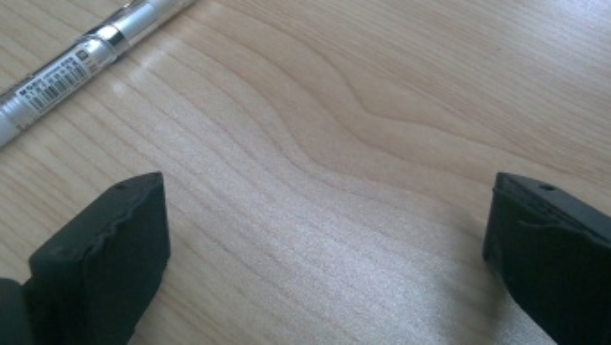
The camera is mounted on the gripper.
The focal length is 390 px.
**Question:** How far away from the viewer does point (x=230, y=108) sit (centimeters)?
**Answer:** roughly 12.3 centimeters

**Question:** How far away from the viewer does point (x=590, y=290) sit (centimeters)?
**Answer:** roughly 6.4 centimeters

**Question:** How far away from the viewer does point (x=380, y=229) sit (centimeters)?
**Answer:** roughly 10.6 centimeters

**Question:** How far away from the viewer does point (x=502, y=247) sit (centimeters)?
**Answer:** roughly 8.4 centimeters

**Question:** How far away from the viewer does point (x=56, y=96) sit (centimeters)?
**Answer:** roughly 11.7 centimeters

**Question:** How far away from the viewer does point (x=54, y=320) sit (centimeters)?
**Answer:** roughly 5.8 centimeters

